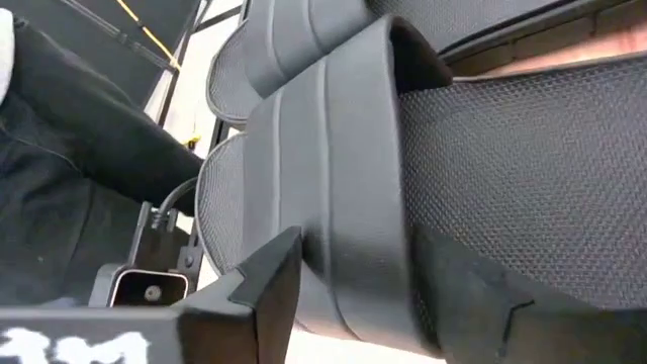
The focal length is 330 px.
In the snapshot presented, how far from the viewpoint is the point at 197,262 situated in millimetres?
209

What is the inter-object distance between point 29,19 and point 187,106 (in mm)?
794

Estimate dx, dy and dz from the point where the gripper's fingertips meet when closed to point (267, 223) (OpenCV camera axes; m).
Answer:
(-0.034, -0.002, 0.023)

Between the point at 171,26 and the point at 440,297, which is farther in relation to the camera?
the point at 171,26

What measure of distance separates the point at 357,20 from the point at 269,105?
51mm

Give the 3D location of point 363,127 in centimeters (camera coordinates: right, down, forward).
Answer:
(1.2, -1.8, 10.4)

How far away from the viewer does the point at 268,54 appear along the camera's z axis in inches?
6.51

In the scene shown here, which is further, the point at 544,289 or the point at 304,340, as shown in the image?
the point at 304,340

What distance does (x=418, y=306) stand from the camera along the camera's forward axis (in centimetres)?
8.9

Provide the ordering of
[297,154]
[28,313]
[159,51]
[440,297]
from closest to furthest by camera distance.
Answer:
1. [28,313]
2. [440,297]
3. [297,154]
4. [159,51]

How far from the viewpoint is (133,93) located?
2.00m

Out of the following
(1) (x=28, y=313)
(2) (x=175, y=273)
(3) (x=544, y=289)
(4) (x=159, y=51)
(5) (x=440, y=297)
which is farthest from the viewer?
(4) (x=159, y=51)

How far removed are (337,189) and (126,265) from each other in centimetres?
14.6

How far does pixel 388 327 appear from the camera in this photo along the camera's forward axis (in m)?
0.09

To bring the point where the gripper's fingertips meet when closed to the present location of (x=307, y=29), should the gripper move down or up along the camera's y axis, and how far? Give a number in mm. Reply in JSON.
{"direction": "up", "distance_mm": 88}

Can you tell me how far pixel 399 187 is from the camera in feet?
0.30

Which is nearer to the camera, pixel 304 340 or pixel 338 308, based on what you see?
pixel 338 308

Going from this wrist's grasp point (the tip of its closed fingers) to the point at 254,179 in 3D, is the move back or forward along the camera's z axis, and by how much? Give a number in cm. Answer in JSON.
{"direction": "forward", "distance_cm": 3.8}

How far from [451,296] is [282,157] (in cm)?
8.1

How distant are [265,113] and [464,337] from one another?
114mm

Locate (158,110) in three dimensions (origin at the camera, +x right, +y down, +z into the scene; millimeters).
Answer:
(-1018, -445, 1987)

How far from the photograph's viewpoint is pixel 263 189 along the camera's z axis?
139 mm

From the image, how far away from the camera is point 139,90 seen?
2019mm

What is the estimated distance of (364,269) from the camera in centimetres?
9.6

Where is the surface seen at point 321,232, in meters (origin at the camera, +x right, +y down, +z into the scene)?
(-0.001, 0.016, 0.108)

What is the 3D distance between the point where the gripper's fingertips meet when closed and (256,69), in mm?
113

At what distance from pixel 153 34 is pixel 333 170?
2.31 meters
